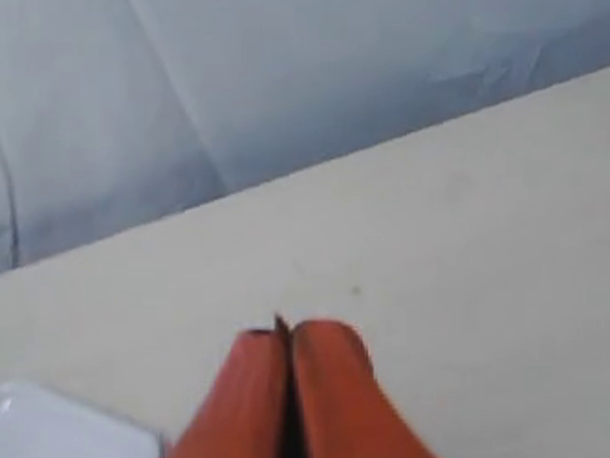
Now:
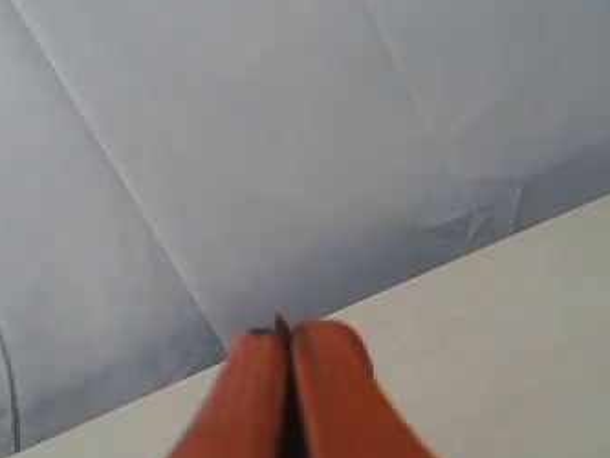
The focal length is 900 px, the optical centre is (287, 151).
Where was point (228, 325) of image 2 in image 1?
[231, 167]
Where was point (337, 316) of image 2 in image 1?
[343, 164]
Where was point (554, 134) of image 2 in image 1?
out of view
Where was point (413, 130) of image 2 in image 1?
out of view
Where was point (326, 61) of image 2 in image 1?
out of view
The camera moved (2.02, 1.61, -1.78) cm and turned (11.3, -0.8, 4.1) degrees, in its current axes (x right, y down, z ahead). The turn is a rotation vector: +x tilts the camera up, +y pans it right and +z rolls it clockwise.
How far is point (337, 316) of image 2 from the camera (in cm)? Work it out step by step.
In image 1: (343, 164)
Lens distortion: small
With the camera's turn undone = (343, 164) rotated by (-11.3, 0.8, -4.1) degrees = (364, 340)
Disparity in x = 364 - 337 = 27 px
Pixels from centre = 364 - 287 = 77 px
Depth = (focal length × move right - pixels from centre × move ahead) / disparity = (900 × 2.02 - 77 × (-1.78)) / 27 = (1818 - (-137.06)) / 27 = 1955.06 / 27 = 72.4 cm
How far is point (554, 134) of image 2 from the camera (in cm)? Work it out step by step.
In image 1: out of view, so can't triangulate
Depth by eye ≈ 73.3 cm
